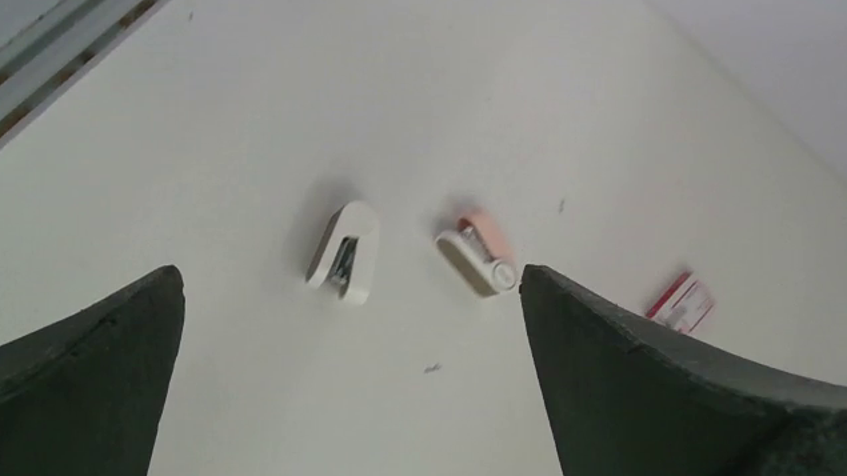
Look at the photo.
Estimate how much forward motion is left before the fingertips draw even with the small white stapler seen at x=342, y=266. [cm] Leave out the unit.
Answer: 14.0
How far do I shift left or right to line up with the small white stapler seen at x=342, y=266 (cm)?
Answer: left by 1.0
